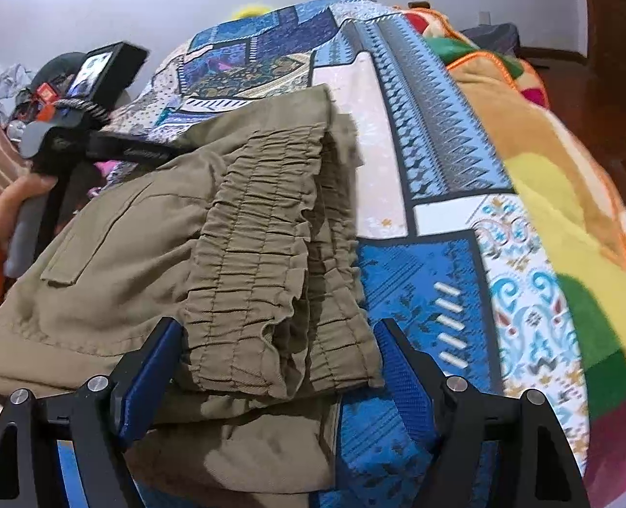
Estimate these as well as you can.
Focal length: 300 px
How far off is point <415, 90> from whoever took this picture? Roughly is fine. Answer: The camera is 11 inches from point <415, 90>.
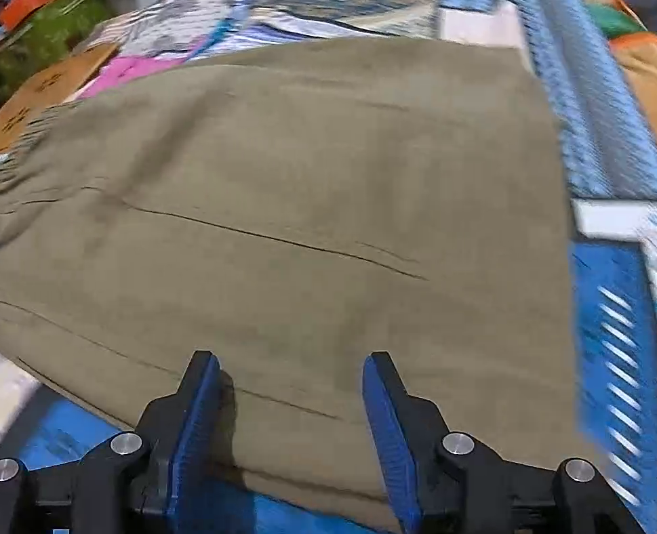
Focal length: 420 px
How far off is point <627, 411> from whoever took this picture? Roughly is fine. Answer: The camera is 5 inches from point <627, 411>.
